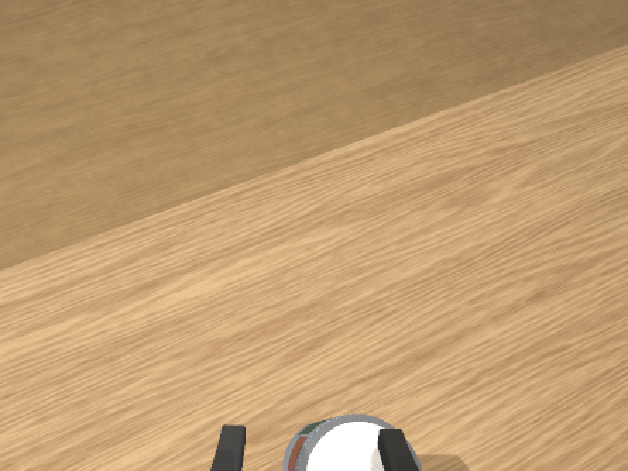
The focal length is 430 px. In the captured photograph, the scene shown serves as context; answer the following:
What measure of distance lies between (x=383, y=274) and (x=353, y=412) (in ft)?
0.407

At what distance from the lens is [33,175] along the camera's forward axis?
1.127 meters

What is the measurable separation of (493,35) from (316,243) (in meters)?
1.488

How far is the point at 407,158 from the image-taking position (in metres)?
0.455

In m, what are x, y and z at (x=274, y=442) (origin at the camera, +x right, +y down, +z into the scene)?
(-0.031, 0.161, 0.321)

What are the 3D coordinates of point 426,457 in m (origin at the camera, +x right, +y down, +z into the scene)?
(0.087, 0.174, 0.331)

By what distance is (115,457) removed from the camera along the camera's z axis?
0.986 ft

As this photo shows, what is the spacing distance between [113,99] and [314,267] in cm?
115.1

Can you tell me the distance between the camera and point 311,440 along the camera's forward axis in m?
0.217

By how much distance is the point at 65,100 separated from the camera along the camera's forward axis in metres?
1.246

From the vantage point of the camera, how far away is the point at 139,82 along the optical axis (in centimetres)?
130.8

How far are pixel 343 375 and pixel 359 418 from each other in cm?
12.7

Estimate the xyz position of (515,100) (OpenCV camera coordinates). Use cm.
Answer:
(22.2, -14.7, 50.7)

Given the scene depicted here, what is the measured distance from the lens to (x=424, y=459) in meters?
0.330

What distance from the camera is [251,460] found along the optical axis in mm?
313

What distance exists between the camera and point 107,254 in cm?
36.9
